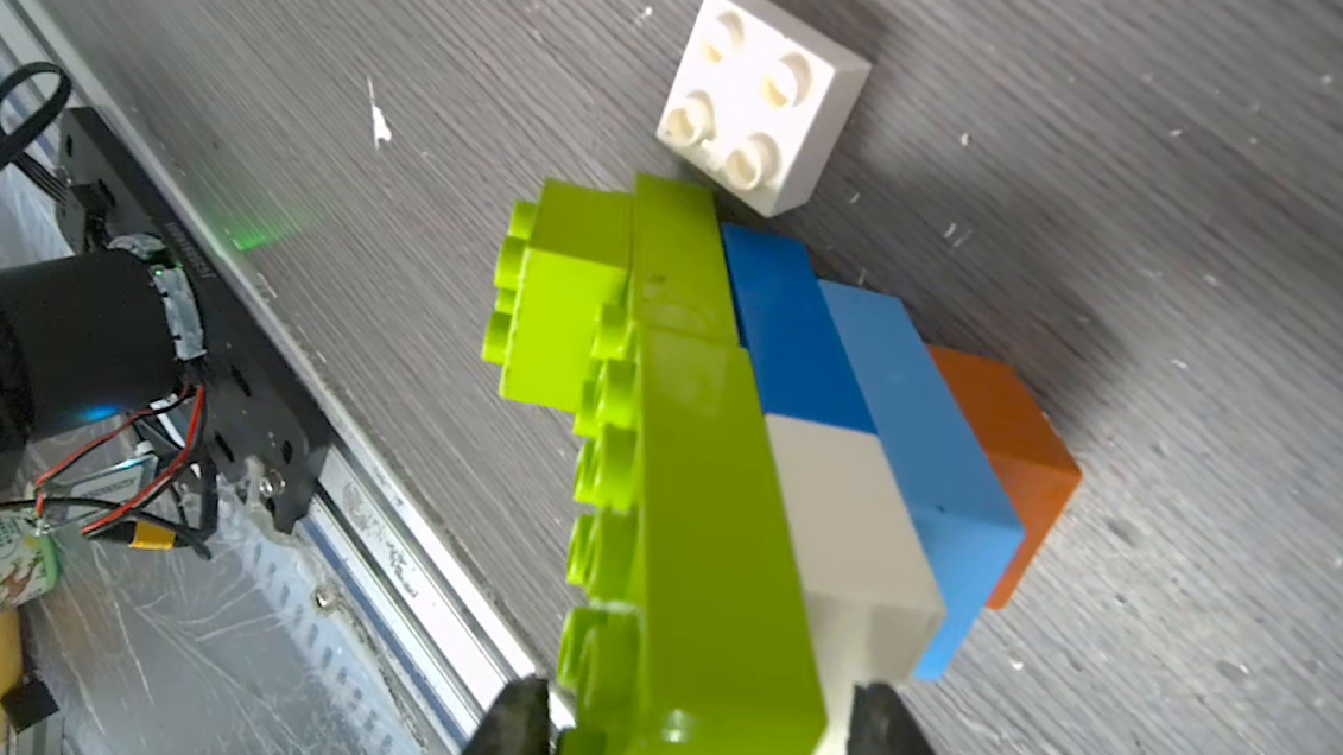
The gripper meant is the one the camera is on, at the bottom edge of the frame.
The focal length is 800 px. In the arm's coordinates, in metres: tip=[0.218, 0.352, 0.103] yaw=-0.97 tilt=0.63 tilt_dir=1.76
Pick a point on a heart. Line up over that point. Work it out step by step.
Heart: at (698, 511)
Going straight down, the gripper lands at: (777, 725)
Error right in the picture ≈ -0.009 m
Error up in the picture ≈ 0.024 m
Picture right, in the arm's axes = (cos(yaw), sin(yaw)) = (cos(-0.97), sin(-0.97)) = (0.565, -0.825)
Picture up, in the arm's axes = (-sin(yaw), cos(yaw)) = (0.825, 0.565)
Move = error right × picture right + error up × picture up = -0.009 × (0.565, -0.825) + 0.024 × (0.825, 0.565) = (0.015, 0.021) m
Goal = tip + move = (0.218, 0.352) + (0.015, 0.021) = (0.233, 0.373) m
Length of the move = √(0.015² + 0.021²) = 0.026 m
Already lined up (within 0.02 m)? 0.026 ≥ 0.02, so no
